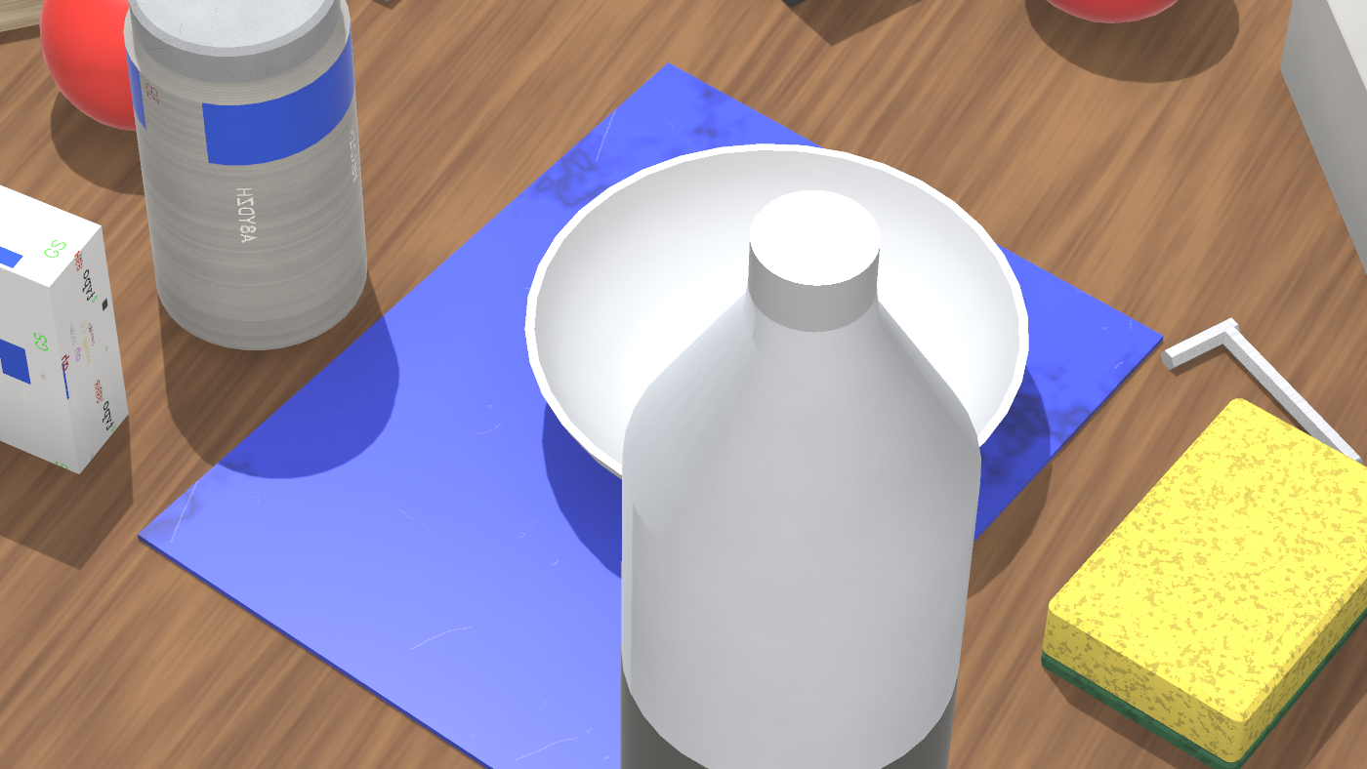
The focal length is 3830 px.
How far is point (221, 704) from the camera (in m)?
1.173
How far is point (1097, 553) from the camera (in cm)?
117.8
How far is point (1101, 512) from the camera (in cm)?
122.8
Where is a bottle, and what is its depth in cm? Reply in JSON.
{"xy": [797, 523], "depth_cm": 90.2}
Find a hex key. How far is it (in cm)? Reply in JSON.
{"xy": [1263, 375], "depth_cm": 126.1}
